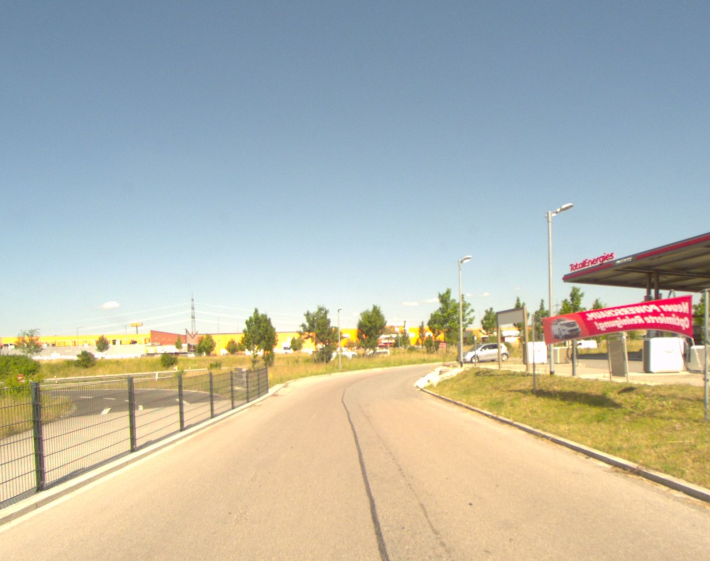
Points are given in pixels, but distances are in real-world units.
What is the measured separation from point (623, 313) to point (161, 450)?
9.35m

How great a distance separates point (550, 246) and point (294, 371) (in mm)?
23369

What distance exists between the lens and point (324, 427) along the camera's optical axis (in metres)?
11.1

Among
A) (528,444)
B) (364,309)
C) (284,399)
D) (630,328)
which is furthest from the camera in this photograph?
(364,309)

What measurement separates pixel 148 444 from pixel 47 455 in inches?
89.1

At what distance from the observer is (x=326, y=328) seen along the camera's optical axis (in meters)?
42.9

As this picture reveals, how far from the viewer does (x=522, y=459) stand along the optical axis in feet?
23.1

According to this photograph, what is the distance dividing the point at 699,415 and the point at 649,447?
1.47m

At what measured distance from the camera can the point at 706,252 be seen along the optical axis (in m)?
26.8

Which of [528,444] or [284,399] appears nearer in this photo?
[528,444]

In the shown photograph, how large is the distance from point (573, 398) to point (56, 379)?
70.7 m

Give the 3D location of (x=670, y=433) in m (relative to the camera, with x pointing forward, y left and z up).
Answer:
(7.25, -5.11, -2.47)

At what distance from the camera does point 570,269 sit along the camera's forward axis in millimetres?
35244

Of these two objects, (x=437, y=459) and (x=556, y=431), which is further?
(x=556, y=431)

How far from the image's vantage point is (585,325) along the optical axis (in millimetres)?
10777

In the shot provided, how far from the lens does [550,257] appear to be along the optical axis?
558 inches

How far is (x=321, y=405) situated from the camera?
663 inches

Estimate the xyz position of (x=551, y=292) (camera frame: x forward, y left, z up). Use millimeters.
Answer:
(13965, -5796, -419)

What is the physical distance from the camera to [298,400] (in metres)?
19.0

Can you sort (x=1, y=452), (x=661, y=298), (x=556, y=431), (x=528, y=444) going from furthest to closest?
(x=661, y=298), (x=1, y=452), (x=556, y=431), (x=528, y=444)

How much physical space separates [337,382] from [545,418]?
1866cm

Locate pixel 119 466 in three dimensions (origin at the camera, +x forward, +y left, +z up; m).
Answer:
(7.18, 3.89, -3.04)

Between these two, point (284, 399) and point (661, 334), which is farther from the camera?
point (284, 399)
